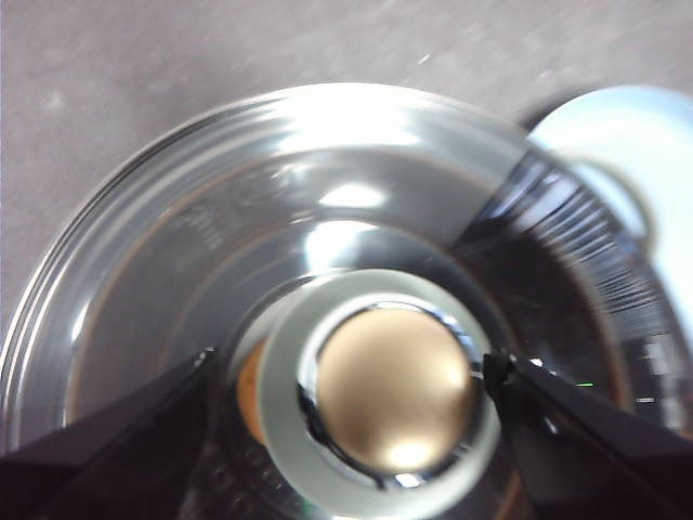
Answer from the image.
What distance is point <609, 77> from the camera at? 37.0 centimeters
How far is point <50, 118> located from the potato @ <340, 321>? not in view
